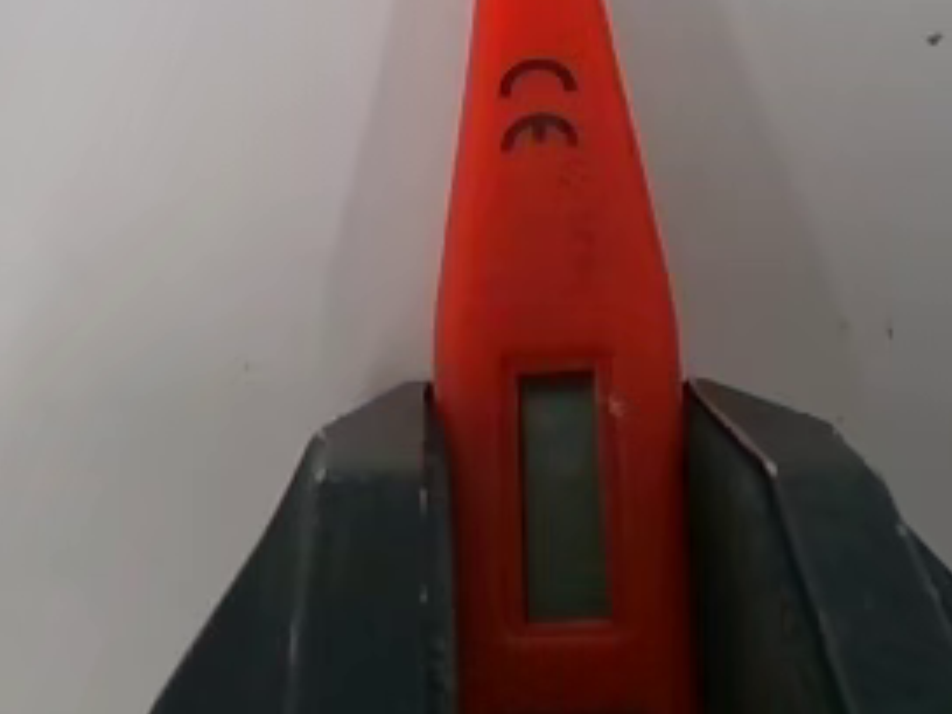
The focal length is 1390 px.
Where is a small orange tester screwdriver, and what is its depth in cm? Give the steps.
Location: (547, 397)
Endpoints: (439, 413), (680, 406)
Apparent size = √((680 − 439)² + (413 − 406)²) = 241 px
True size ≈ 1.5 cm
Distance = focal length × true size ÷ apparent size = 1390 × 1.5 ÷ 241 = 8.7 cm
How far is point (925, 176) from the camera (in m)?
0.105
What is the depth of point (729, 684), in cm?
8.0
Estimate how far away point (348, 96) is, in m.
0.109
